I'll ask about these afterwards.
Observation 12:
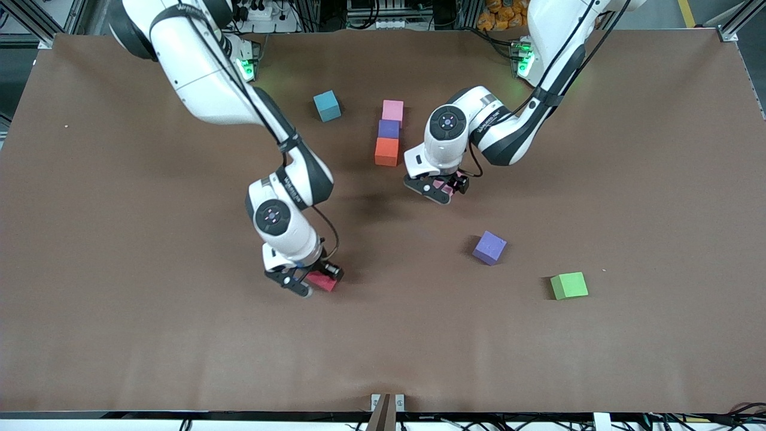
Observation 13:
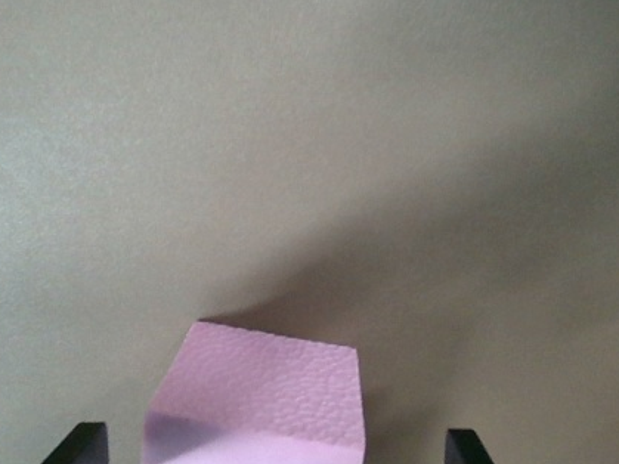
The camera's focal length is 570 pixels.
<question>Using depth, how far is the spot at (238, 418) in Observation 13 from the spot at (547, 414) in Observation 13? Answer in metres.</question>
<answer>That's roughly 0.121 metres.</answer>
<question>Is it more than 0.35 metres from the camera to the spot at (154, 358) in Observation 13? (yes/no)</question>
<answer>No.</answer>
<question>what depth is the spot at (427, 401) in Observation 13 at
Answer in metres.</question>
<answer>Roughly 0.209 metres from the viewpoint.</answer>
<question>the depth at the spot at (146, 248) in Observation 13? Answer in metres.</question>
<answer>Somewhere near 0.197 metres.</answer>
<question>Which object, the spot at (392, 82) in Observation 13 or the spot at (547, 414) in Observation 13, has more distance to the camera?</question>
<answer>Looks like the spot at (547, 414) in Observation 13.</answer>
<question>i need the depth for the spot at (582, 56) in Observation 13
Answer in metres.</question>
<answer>I'd estimate 0.176 metres.</answer>
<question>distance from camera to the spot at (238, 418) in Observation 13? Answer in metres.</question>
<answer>0.154 metres or so.</answer>
